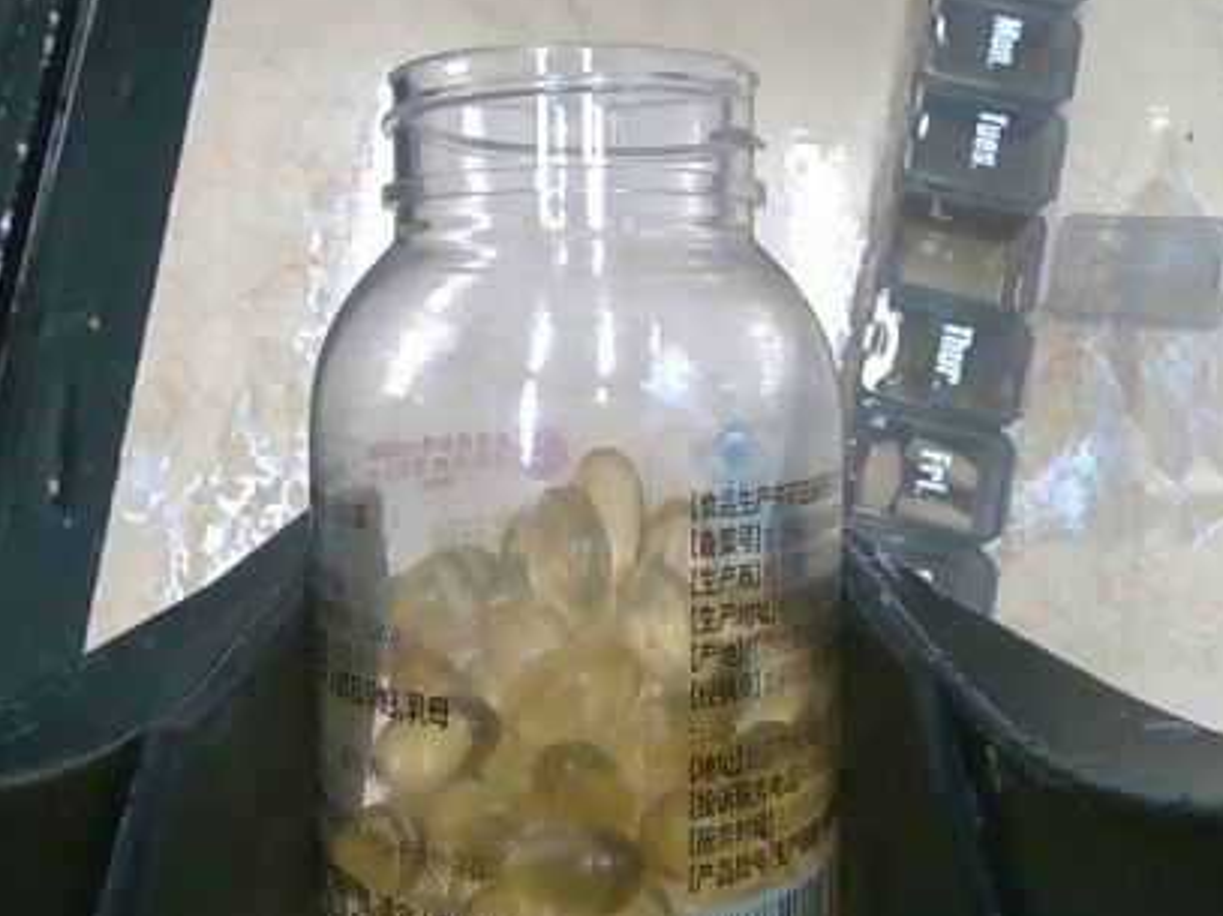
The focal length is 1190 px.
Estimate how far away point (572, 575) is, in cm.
9.7
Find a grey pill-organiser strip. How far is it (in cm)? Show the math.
Position in the image: (978, 163)
Opposite edges: (885, 237), (1042, 262)
Apparent size = √((1042 - 885)² + (262 - 237)²) = 159 px
Actual size ≈ 3.8 cm
Distance from the camera = focal length · actual size / apparent size = 1190 · 3.8 / 159 = 28.4 cm
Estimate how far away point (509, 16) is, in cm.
32.9
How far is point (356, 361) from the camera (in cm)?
10.7
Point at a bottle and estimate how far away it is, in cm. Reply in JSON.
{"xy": [578, 397], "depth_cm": 9.8}
